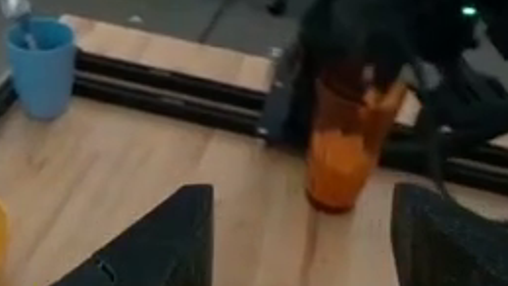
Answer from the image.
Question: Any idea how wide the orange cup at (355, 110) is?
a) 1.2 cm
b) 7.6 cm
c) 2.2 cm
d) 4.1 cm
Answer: b

